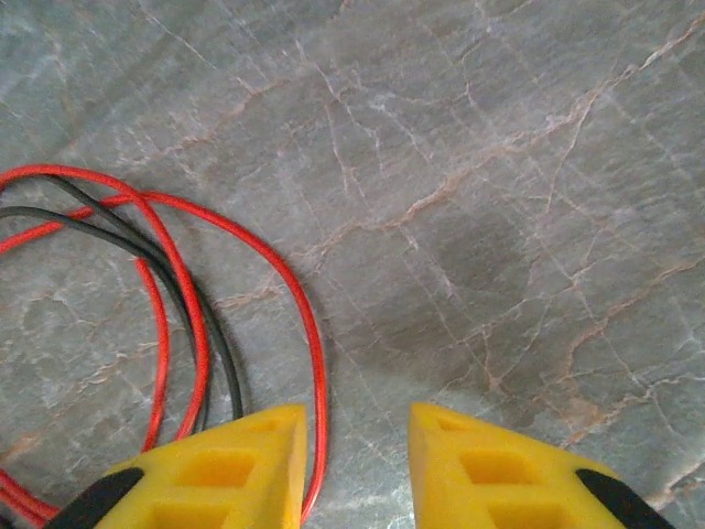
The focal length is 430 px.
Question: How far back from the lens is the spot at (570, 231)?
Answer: It's 0.113 meters away.

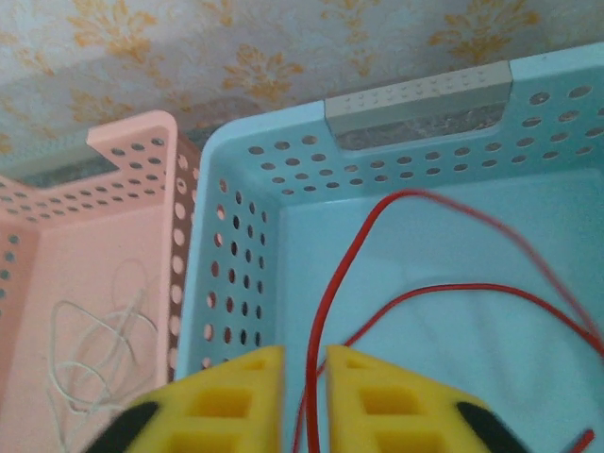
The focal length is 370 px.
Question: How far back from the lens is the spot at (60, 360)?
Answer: It's 0.267 meters away.

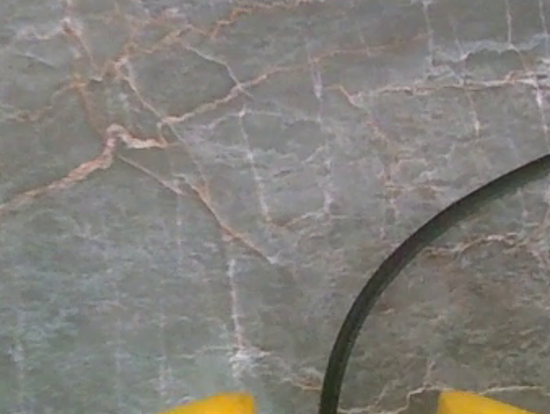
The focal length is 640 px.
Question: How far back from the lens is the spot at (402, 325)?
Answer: It's 0.117 meters away.

